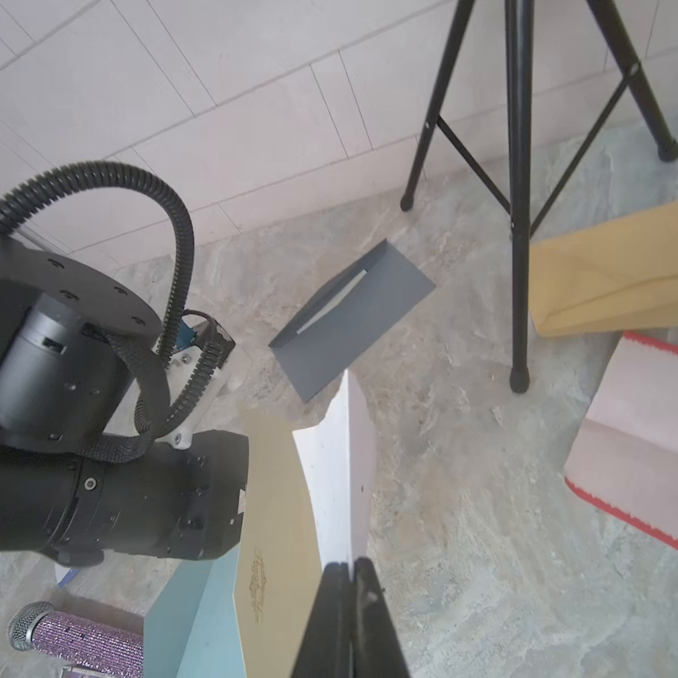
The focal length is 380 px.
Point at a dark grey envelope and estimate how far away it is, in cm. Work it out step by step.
Pixel: (315, 354)
Endpoints: (285, 372), (408, 260)
Apparent size = sqrt((408 - 285)**2 + (372 - 260)**2) = 166 px
Physical size ~ 22.4 cm
Depth = focal length * physical size / apparent size = 380 * 22.4 / 166 = 51.3 cm
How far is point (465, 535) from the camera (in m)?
0.365
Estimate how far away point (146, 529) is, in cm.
21.2
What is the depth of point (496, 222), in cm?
49.2
